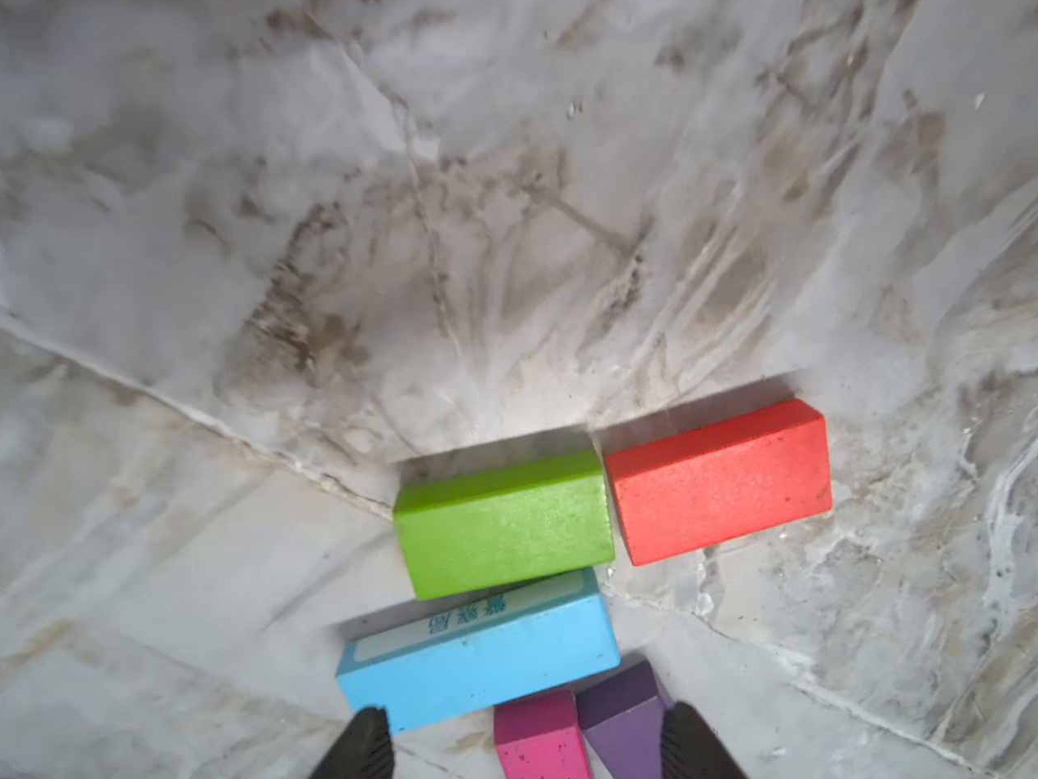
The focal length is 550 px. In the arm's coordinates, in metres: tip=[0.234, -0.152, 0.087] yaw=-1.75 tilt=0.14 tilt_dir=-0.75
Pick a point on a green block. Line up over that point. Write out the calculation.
Green block: pixel (507, 526)
Going straight down, the gripper lands at: (509, 528)
Offset right in the image ≈ -0.001 m
Offset up in the image ≈ 0.000 m
Image right, in the arm's axes = (cos(yaw), sin(yaw)) = (cos(-1.75), sin(-1.75)) = (-0.178, -0.984)
Image up, in the arm's axes = (-sin(yaw), cos(yaw)) = (0.984, -0.178)
Move = offset right × image right + offset up × image up = -0.001 × (-0.178, -0.984) + 0.000 × (0.984, -0.178) = (0.000, 0.001) m
Target = tip + move = (0.234, -0.152) + (0.000, 0.001) = (0.234, -0.151) m
Length of the move = √(0.000² + 0.001²) = 0.001 m
Lined up to begin with (within 0.02 m)? 0.001 < 0.02, so yes
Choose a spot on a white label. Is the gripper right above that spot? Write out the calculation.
White label: pixel (459, 620)
Going straight down, the gripper lands at: (509, 528)
Offset right in the image ≈ -0.016 m
Offset up in the image ≈ -0.035 m
Image right, in the arm's axes = (cos(yaw), sin(yaw)) = (cos(-1.75), sin(-1.75)) = (-0.178, -0.984)
Image up, in the arm's axes = (-sin(yaw), cos(yaw)) = (0.984, -0.178)
Move = offset right × image right + offset up × image up = -0.016 × (-0.178, -0.984) + (-0.035) × (0.984, -0.178) = (-0.032, 0.022) m
Target = tip + move = (0.234, -0.152) + (-0.032, 0.022) = (0.202, -0.130) m
Length of the move = √((-0.032)² + 0.022²) = 0.039 m
Lined up (within 0.02 m)? 0.039 ≥ 0.02, so no
